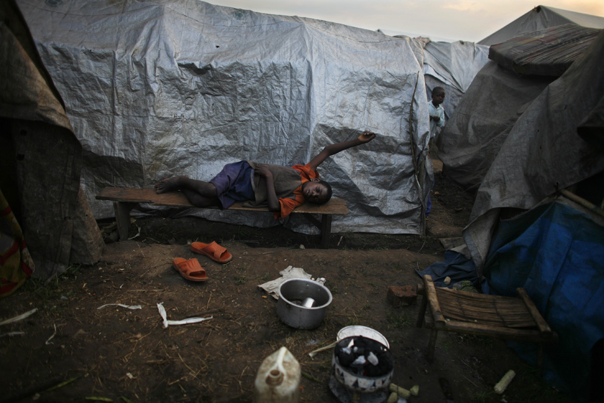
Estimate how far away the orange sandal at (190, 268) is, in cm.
320.9
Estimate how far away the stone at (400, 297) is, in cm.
318.4
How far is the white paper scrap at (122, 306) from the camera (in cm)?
273.6
